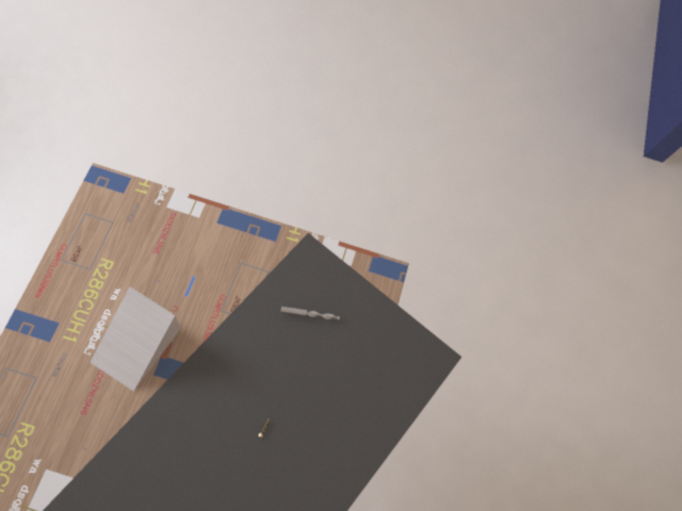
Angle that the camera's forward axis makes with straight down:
23 degrees
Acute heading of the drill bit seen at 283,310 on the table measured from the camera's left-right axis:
7 degrees
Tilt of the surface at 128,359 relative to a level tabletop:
32 degrees
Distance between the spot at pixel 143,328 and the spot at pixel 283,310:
9.0 inches
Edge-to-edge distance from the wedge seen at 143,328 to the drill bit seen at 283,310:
6.6 inches
